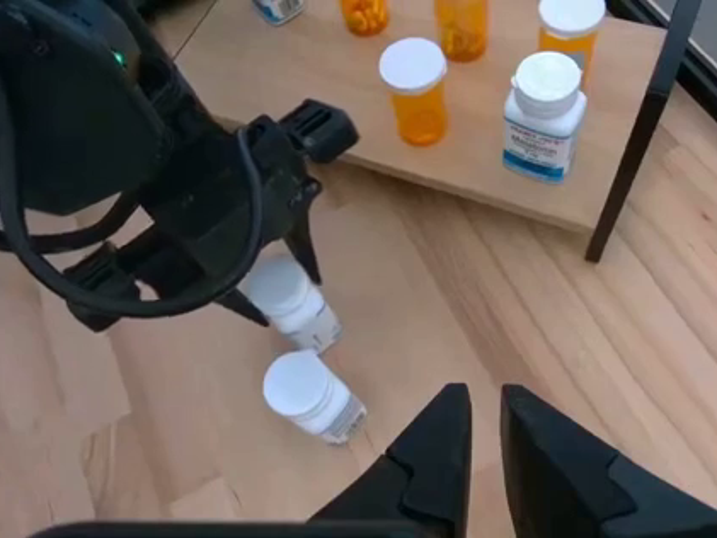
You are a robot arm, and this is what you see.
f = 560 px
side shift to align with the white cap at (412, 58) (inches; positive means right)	-1
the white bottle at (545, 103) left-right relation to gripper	right
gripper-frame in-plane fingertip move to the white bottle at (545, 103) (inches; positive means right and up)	2, 2
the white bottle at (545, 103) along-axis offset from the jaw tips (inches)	10
